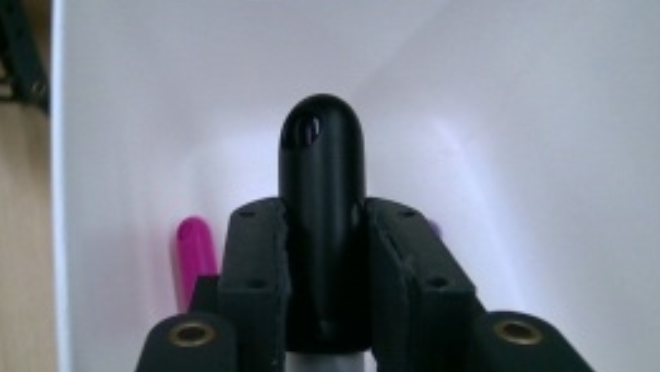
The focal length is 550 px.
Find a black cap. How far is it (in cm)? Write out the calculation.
Pixel: (324, 173)
Edge pixels: (317, 94), (330, 352)
Apparent span = sqrt((330 - 317)**2 + (352 - 94)**2) = 258 px
Real span ~ 4.7 cm
Depth = focal length * real span / apparent span = 550 * 4.7 / 258 = 10.0 cm
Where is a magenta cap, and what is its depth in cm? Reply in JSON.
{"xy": [193, 256], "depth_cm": 23.1}
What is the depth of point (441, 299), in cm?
7.2
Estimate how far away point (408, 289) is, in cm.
7.4
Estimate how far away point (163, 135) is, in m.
0.24
